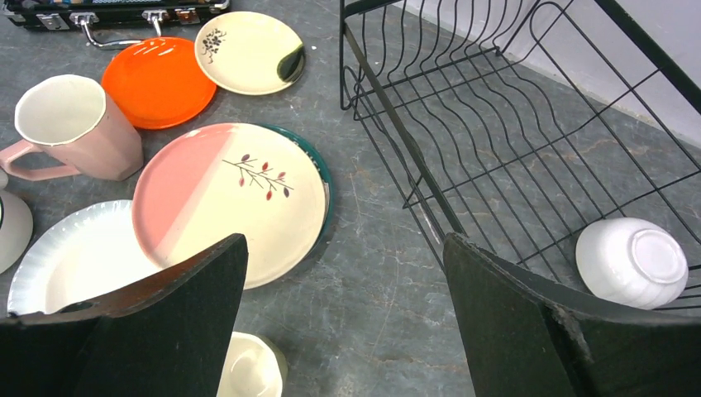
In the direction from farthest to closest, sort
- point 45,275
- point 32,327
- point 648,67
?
point 648,67 → point 45,275 → point 32,327

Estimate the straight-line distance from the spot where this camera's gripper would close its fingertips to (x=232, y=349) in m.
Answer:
0.199

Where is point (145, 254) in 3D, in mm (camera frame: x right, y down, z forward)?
(-206, 55, 359)

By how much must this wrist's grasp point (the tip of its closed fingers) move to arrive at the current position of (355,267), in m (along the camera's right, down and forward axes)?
(0.009, 0.064, 0.278)

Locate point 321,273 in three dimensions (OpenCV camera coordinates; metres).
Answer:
(-0.033, 0.087, 0.422)

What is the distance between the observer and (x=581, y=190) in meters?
0.487

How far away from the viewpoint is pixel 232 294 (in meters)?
0.130

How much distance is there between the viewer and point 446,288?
42.6cm

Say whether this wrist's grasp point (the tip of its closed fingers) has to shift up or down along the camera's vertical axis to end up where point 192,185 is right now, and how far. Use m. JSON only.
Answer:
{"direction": "up", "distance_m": 0.033}

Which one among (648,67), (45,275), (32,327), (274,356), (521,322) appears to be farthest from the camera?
(648,67)

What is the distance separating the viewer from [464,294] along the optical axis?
0.122 m

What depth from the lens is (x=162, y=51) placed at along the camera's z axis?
49.9cm

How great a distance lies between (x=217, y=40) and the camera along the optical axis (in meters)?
0.507

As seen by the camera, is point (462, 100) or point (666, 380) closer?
point (666, 380)

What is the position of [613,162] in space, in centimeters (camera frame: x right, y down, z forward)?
(37.9, -5.3, 50.7)

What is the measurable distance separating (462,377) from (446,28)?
509 millimetres

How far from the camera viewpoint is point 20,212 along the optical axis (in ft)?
1.310

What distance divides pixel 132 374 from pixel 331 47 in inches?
21.44

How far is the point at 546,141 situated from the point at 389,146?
0.231m

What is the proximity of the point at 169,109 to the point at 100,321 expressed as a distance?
1.570 feet

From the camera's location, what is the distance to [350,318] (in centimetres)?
40.6

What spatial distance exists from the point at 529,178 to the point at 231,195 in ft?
1.284

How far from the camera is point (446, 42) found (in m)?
0.565

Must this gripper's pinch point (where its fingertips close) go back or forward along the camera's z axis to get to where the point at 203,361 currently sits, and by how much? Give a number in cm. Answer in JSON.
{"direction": "back", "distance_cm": 4.6}

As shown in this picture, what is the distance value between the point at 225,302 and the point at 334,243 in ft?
1.034

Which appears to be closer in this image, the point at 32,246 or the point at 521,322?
the point at 521,322

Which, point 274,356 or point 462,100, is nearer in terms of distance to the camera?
point 274,356
